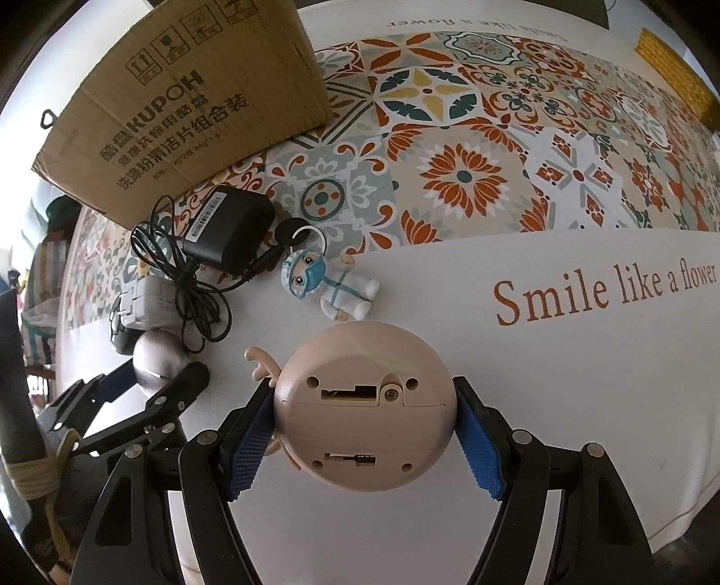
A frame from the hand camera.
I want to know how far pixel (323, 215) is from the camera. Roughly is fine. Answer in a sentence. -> The range from the camera to pixel (323, 215) is 16 cm.
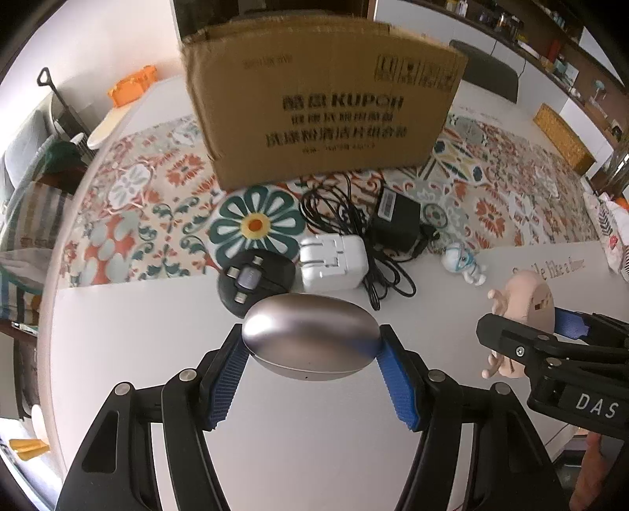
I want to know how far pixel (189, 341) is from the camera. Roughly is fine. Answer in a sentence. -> The range from the camera to pixel (189, 341) is 17 cm.
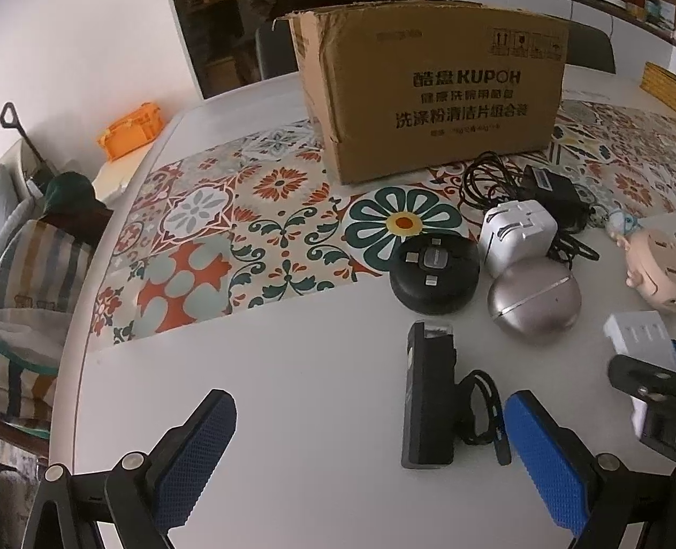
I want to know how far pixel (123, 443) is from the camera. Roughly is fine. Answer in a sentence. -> The range from the camera to pixel (123, 443) is 16 cm.
